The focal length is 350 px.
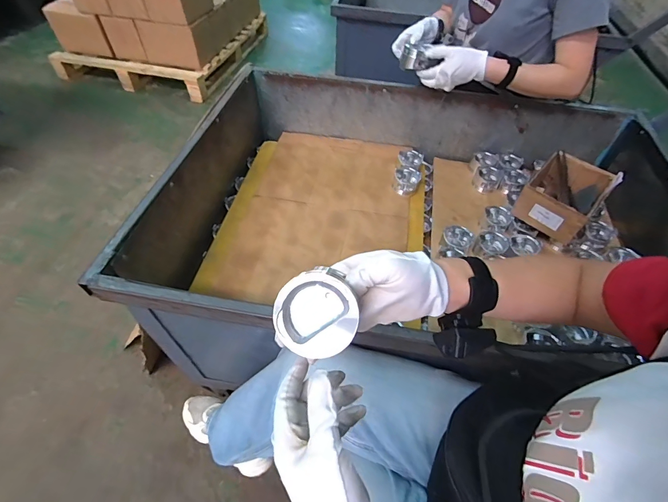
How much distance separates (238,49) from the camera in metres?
2.465

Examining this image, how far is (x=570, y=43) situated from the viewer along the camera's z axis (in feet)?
2.621

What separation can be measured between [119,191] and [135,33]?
105.8cm

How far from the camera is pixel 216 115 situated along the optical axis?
852 millimetres

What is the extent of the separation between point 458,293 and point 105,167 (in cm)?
195.0

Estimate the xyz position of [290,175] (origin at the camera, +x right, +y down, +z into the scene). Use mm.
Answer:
(-126, -220, 1021)

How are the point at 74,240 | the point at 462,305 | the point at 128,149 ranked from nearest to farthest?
the point at 462,305, the point at 74,240, the point at 128,149

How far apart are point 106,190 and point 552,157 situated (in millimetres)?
1816

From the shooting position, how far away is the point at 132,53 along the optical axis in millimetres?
2166

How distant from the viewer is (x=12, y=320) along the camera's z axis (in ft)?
4.095

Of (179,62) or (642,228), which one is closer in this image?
(642,228)

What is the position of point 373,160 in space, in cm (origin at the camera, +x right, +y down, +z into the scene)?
(12.0, -27.3, 105.8)

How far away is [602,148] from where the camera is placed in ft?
3.208

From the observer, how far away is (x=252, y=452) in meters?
0.706

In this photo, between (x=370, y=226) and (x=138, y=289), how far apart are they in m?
0.549

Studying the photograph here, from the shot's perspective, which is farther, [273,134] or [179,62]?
[179,62]

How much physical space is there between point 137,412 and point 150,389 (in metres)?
0.090

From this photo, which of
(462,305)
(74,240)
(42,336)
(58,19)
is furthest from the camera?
(58,19)

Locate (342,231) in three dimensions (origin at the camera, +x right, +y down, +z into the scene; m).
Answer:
(0.021, -0.049, 0.892)

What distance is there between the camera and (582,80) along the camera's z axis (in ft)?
2.689

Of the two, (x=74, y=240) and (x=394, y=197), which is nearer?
(x=394, y=197)

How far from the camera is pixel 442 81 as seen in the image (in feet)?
2.878

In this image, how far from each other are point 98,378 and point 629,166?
1.832 metres
